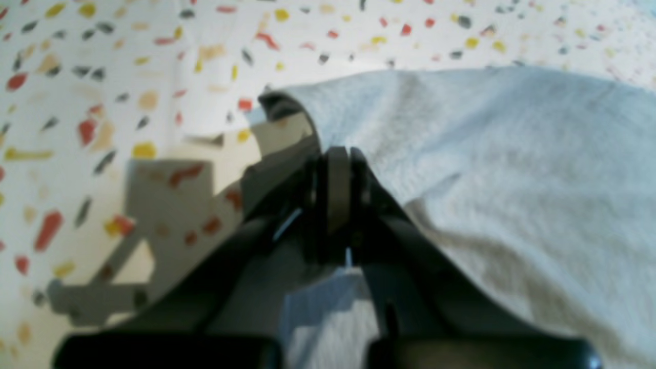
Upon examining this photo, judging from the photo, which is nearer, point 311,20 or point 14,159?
point 14,159

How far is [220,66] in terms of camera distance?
188mm

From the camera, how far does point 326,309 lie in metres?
0.14

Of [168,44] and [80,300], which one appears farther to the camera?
[168,44]

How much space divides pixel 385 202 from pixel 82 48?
0.727ft

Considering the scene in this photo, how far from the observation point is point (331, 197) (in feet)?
0.31

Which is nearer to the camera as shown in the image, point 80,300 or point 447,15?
point 80,300

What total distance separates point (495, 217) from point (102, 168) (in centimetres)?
23.5

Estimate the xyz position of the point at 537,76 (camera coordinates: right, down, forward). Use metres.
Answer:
(0.162, -0.088, 0.218)

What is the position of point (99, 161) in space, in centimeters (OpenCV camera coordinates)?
(-13.4, -1.5, 15.7)

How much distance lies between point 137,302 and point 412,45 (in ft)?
0.81

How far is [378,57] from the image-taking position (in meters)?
0.21

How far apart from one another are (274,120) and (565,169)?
7.91 inches

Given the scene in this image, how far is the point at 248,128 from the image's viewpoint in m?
0.18

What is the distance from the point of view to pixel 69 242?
0.469 feet

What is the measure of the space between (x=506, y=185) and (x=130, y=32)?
0.890ft

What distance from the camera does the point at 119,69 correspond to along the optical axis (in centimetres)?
17.7

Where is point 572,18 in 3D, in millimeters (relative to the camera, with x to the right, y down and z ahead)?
(225, -160, 258)

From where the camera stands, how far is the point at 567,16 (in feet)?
0.84

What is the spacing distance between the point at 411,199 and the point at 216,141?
125mm

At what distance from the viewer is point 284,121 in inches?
7.16
